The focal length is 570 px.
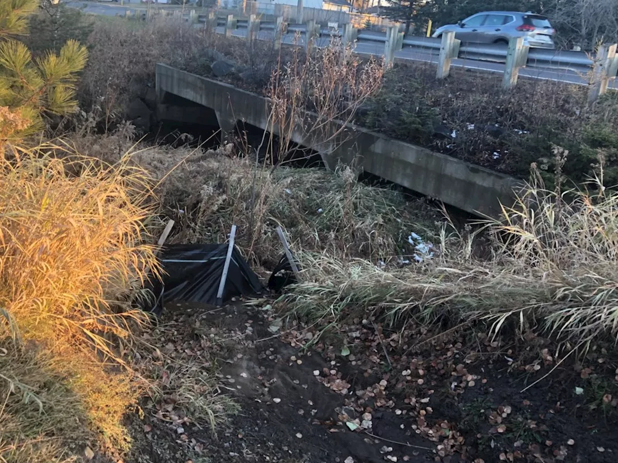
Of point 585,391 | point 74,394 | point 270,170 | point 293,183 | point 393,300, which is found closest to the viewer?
point 74,394

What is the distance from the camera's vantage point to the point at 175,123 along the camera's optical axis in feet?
51.6

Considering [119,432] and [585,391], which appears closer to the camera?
[119,432]

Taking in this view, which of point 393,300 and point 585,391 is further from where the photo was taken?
point 393,300

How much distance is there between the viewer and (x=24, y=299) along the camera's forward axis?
2.82 meters

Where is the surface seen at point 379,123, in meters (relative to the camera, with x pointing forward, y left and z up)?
(8.38, -1.02, 1.58)

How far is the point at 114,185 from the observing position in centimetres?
349

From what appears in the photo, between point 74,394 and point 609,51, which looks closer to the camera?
point 74,394

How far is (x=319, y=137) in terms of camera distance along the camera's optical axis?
8.85 metres

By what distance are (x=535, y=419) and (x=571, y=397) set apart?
0.82 ft

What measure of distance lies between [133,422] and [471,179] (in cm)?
514

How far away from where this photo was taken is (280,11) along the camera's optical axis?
94.2ft

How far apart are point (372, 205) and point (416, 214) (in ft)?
2.03

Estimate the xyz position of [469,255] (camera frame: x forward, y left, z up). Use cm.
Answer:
(510, -142, -21)

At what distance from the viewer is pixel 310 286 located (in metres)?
4.89

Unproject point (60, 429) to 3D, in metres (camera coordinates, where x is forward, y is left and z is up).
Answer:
(2.55, 1.12, -0.89)

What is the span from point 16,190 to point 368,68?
5.01m

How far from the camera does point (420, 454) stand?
3343mm

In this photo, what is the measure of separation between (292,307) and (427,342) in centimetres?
127

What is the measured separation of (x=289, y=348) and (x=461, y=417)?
145 cm

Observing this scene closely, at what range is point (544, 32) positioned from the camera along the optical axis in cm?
1651

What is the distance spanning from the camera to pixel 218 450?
314cm

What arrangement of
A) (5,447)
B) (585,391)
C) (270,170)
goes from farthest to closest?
(270,170), (585,391), (5,447)
